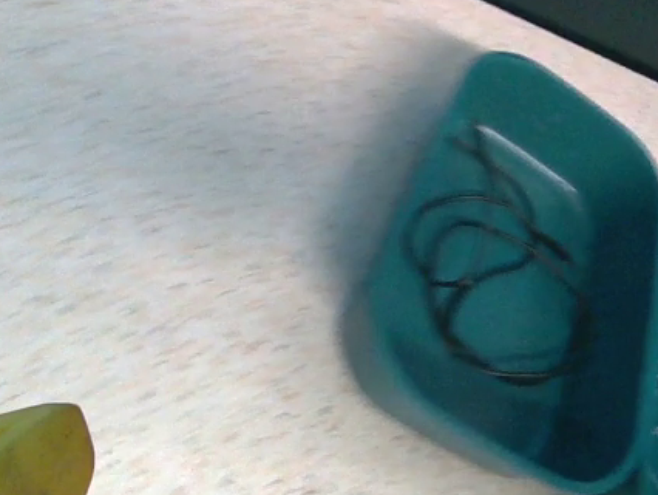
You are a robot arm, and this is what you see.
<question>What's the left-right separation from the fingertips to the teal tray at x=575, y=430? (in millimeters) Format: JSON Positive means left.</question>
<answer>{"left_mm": -106}</answer>
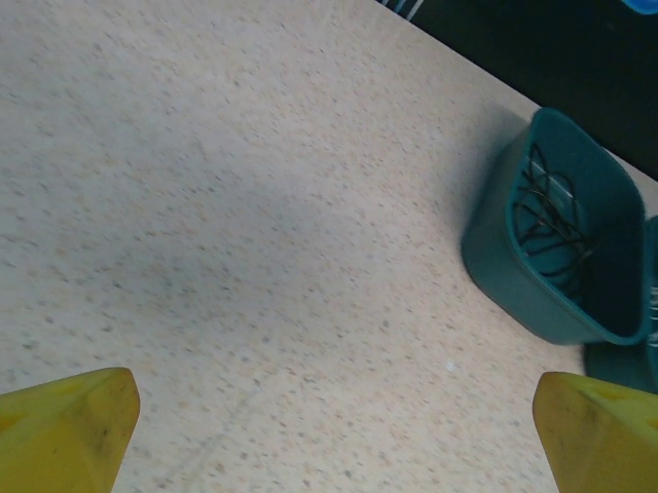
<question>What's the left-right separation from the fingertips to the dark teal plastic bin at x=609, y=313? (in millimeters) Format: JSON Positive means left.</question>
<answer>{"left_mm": -253}</answer>
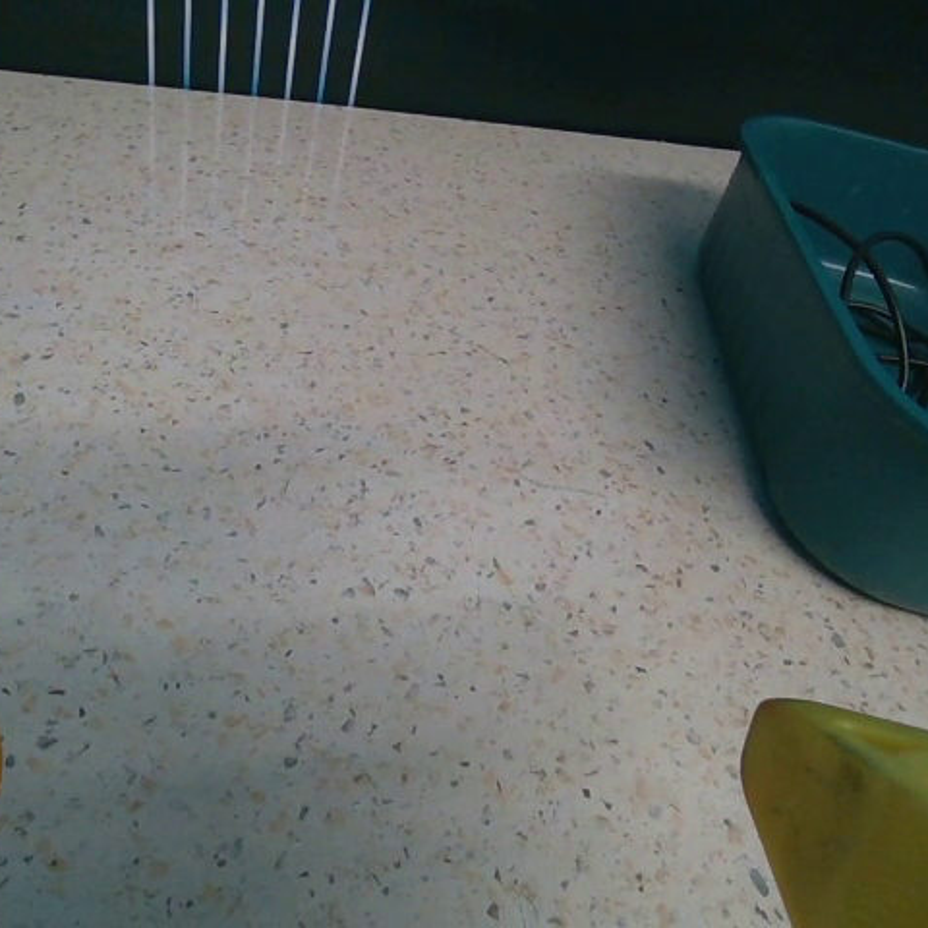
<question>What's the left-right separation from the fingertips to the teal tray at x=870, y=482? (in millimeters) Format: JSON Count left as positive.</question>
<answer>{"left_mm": -141}</answer>
